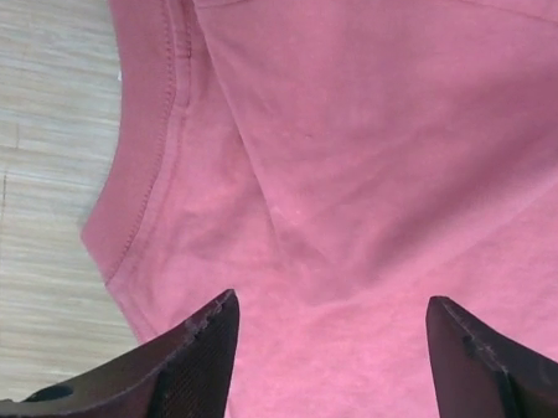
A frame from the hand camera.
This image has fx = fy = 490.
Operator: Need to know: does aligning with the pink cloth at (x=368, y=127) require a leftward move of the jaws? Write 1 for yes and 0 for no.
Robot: 0
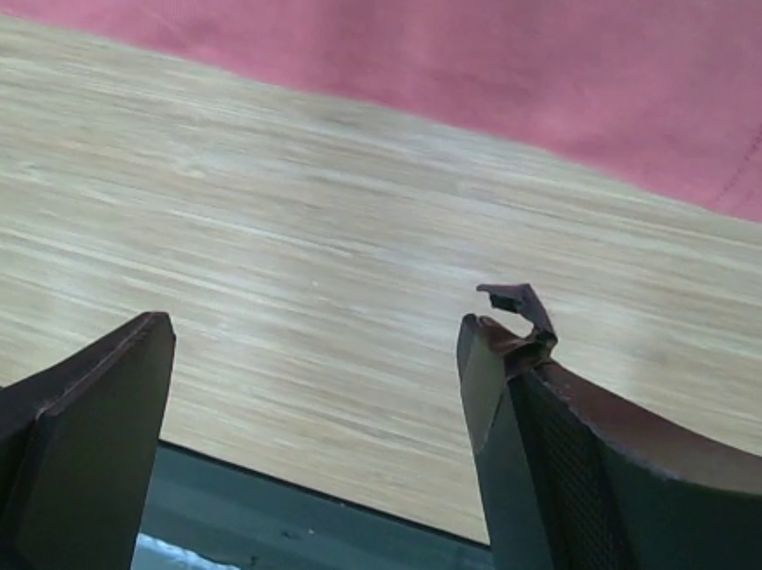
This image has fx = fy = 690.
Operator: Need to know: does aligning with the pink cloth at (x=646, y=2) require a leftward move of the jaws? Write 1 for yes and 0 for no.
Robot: 0
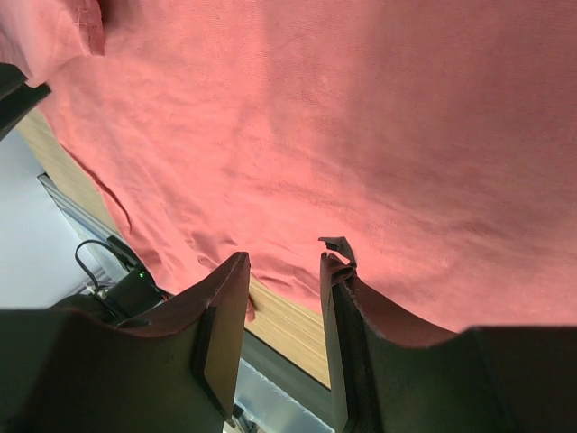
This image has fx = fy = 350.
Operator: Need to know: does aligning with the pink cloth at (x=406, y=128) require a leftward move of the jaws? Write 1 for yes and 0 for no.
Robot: 0
